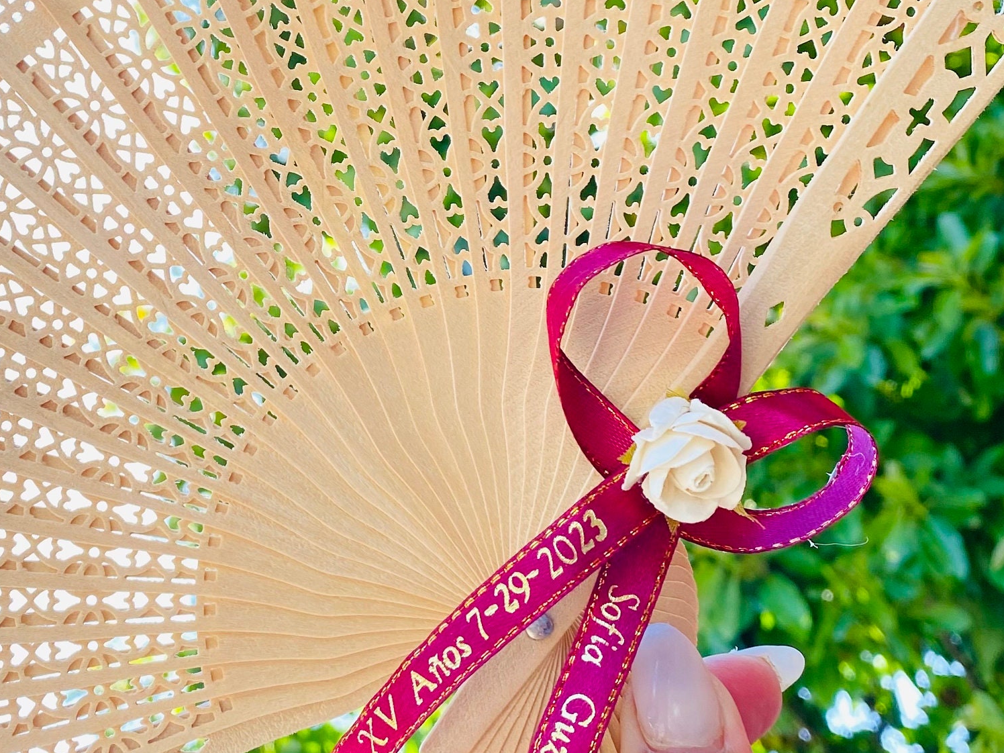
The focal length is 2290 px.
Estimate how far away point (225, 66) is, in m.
0.406
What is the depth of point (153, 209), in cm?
40.0
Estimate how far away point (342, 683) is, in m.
0.403
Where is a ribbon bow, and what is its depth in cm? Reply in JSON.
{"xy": [602, 627], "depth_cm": 37.8}
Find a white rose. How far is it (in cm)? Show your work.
Location: (688, 460)
Opposite edges: (668, 395), (709, 516)
Size in the image = √((709 − 668)² + (516 − 395)²) = 128 px
Actual size ≈ 2.1 cm
Depth = focal length × actual size / size in the image = 2290 × 2.1 / 128 = 37.6 cm
